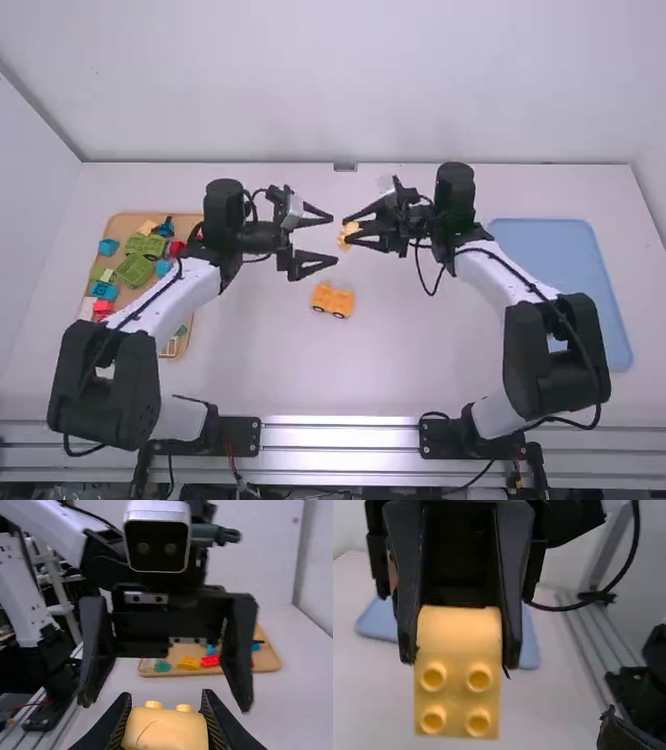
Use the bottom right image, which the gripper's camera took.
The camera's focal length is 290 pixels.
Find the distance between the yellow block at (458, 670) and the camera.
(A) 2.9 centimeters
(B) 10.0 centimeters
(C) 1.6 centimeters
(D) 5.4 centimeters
B
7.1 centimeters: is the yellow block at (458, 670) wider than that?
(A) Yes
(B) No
B
